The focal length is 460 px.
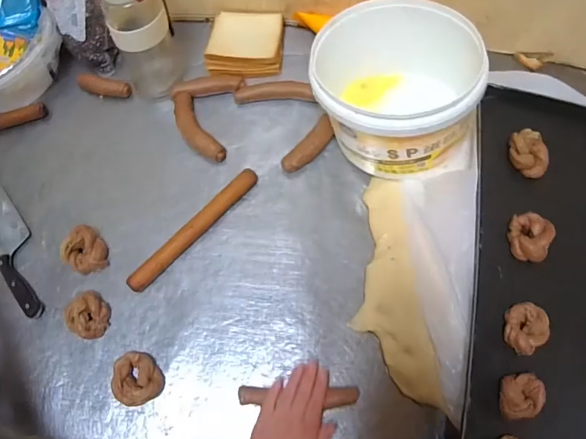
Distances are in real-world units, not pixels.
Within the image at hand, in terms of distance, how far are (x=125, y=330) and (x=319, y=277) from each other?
0.934 feet

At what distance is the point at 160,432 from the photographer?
1.834 feet

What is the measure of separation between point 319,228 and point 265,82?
0.890 ft

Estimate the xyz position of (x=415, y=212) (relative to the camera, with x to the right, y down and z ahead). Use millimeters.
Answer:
(166, -8, 606)

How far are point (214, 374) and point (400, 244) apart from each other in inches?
12.05

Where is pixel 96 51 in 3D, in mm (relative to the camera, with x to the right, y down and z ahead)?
(-358, -293, 723)

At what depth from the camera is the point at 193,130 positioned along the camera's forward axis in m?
0.695

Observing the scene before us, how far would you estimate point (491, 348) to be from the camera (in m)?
0.538

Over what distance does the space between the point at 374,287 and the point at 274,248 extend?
149mm

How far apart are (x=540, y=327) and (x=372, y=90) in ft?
1.434

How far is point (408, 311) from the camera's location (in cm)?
58.5

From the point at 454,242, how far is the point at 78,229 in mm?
530

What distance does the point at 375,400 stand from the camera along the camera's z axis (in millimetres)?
572

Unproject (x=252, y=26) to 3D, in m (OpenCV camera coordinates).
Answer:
(-0.075, -0.338, 0.749)

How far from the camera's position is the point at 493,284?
1.816ft

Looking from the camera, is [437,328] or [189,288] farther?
[189,288]

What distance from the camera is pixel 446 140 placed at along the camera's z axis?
0.574 m

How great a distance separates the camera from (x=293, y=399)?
1.792 ft

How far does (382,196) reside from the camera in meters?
0.656
